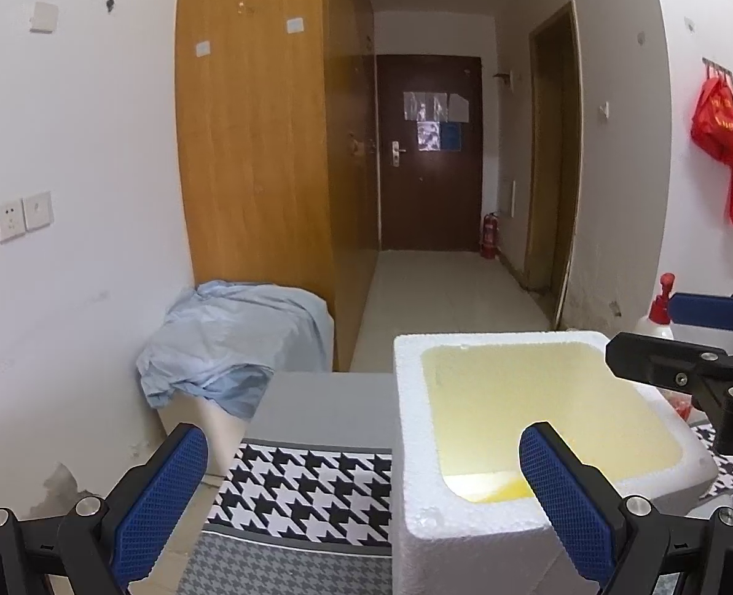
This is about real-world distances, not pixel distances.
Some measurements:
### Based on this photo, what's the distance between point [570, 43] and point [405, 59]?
Somewhere around 1.90 meters.

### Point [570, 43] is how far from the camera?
Maybe 1.68 meters.

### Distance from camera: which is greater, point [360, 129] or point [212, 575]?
Point [360, 129], it's more distant.

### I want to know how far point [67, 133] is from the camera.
I'd say 0.69 meters.

